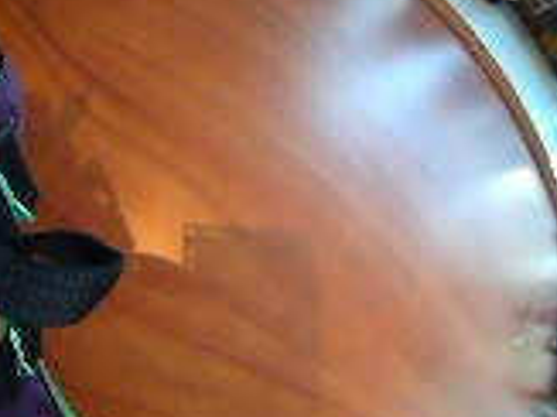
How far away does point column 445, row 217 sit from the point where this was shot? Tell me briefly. It's 12.5 cm away.
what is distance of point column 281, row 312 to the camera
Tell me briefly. It's 9.1 cm away.
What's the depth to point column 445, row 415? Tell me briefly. It's roughly 10.5 cm from the lens.
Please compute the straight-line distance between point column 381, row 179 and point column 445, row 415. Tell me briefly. It comes to 14.9 cm.
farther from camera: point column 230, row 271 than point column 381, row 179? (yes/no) no
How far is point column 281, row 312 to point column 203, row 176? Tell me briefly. approx 5.8 cm
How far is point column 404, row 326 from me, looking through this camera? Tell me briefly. Depth: 10.6 cm.
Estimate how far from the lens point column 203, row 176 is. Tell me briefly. I'd say 9.3 cm.
